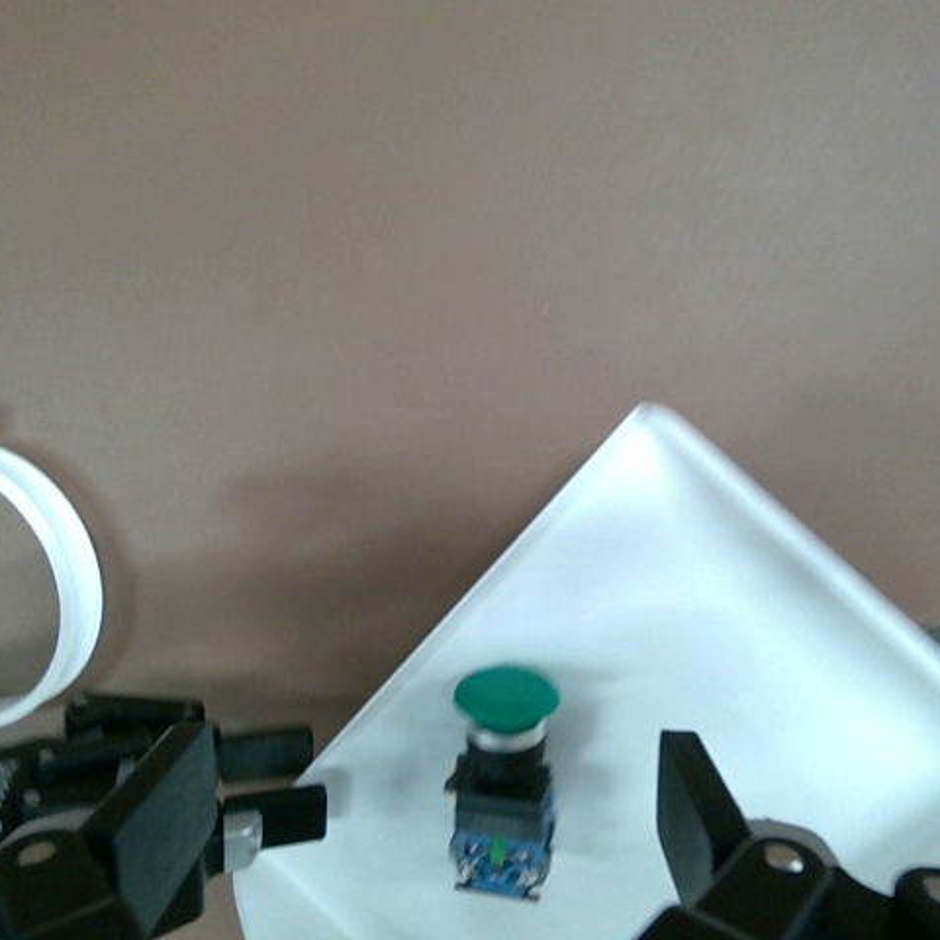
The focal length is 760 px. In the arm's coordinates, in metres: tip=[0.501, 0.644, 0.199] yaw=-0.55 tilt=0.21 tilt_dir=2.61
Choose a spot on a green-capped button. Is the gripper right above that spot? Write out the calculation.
Green-capped button: at (508, 700)
Spot straight below the gripper: (536, 583)
Error right in the image ≈ -0.008 m
Error up in the image ≈ -0.040 m
Image right, in the arm's axes = (cos(yaw), sin(yaw)) = (cos(-0.55), sin(-0.55)) = (0.853, -0.523)
Image up, in the arm's axes = (-sin(yaw), cos(yaw)) = (0.523, 0.853)
Move = error right × image right + error up × image up = -0.008 × (0.853, -0.523) + (-0.040) × (0.523, 0.853) = (-0.028, -0.030) m
Target = tip + move = (0.501, 0.644) + (-0.028, -0.030) = (0.473, 0.614) m
Length of the move = √((-0.028)² + (-0.030)²) = 0.041 m
Lined up (within 0.02 m)? 0.041 ≥ 0.02, so no
